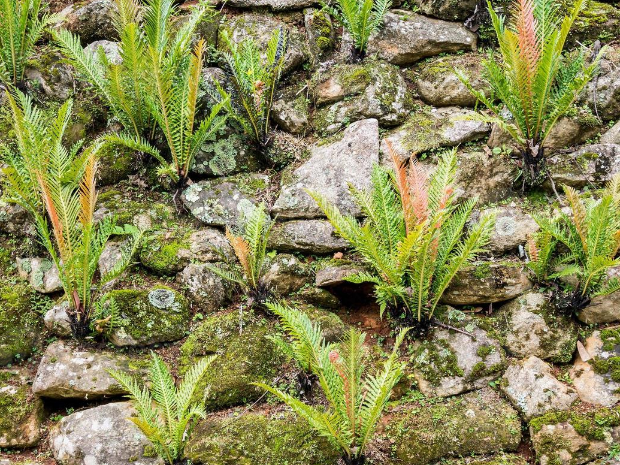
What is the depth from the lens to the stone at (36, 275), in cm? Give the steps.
Edges: (18, 274), (59, 274)
Actual size across the view ≈ 29.5 cm
Size in pixels = 59 - 18 = 41 px
Focal length ≈ 540 px
Distance from the camera = focal length × actual size / size in pixels = 540 × 29.5 / 41 = 388.5 cm
